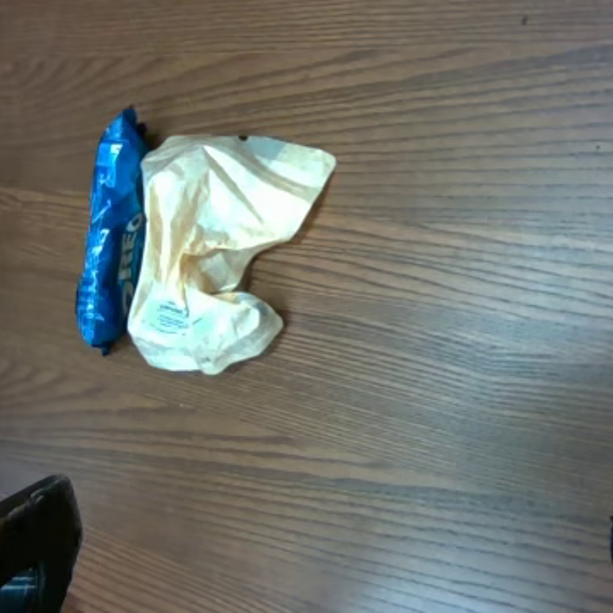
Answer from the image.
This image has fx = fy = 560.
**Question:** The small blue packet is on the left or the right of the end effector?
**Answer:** left

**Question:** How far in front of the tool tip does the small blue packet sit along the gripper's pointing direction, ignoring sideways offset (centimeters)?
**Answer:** 32.4

